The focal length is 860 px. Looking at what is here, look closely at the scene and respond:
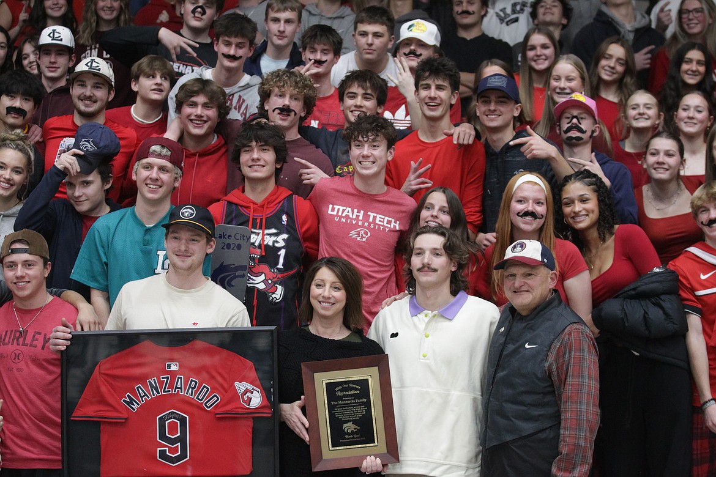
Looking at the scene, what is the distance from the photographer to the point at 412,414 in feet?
15.1

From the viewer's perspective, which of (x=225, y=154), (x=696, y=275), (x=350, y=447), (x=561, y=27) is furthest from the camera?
(x=561, y=27)

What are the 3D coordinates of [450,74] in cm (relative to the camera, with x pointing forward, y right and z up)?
(629, 68, 120)

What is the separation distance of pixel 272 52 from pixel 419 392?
164 inches

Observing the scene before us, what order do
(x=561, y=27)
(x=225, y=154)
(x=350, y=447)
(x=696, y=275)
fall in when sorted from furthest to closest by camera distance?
(x=561, y=27) → (x=225, y=154) → (x=696, y=275) → (x=350, y=447)

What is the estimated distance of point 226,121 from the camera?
21.0 feet

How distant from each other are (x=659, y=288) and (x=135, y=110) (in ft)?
13.6

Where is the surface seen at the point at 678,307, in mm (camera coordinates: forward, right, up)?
(5098, 1899, -412)

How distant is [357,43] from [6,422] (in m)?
4.30

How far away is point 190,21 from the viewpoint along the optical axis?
7.69m

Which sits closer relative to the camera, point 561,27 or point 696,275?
point 696,275

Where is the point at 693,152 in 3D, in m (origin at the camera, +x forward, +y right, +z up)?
(7.03, 2.74, 0.70)

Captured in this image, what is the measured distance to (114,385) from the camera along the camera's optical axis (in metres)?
4.42

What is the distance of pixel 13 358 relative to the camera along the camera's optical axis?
4.78m

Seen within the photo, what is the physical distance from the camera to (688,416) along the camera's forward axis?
16.5 ft

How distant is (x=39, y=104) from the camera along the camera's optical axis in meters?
6.84

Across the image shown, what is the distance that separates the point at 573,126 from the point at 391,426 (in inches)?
114

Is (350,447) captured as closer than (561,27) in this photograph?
Yes

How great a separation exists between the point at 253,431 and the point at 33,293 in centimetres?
154

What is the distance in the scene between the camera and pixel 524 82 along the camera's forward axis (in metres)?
7.54

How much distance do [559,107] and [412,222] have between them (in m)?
1.63

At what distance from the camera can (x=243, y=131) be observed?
5.63 m
